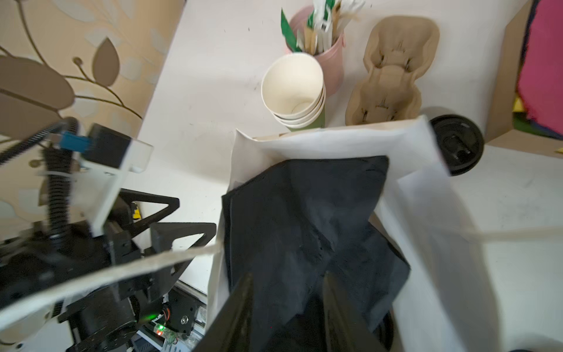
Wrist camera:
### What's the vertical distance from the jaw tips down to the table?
27.7 cm.

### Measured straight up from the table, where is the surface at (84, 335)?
15.2 cm.

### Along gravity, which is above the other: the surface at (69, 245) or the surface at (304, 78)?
The surface at (69, 245).

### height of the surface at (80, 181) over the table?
26.1 cm.

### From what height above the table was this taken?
37.6 cm.

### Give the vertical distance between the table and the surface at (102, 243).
23.9 cm.

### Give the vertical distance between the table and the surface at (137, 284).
21.6 cm.

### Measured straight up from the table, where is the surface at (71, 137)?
27.7 cm.

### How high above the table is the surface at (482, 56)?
0.0 cm.

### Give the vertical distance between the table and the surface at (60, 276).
26.1 cm.

